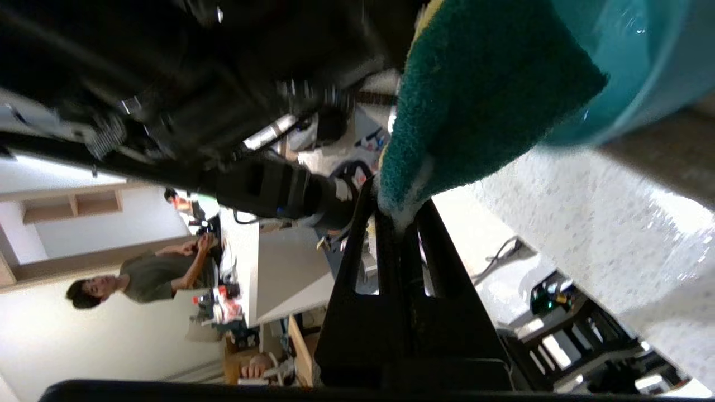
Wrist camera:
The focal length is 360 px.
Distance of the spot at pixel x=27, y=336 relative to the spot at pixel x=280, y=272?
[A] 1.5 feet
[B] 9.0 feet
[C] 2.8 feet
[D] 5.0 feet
B
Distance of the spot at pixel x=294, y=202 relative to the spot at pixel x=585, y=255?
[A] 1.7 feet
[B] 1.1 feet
B
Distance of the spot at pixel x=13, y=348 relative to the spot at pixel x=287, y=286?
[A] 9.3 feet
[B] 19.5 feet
A
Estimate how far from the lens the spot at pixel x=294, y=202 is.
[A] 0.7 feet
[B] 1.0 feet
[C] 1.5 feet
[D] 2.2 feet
C
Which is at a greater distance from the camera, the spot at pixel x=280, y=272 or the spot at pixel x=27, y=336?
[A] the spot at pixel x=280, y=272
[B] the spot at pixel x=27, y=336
B
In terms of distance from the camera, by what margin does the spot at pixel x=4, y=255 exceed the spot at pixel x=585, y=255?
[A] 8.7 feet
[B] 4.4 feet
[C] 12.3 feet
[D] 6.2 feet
A
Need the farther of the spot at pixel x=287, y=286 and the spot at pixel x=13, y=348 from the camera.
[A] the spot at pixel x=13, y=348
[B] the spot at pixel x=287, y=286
A
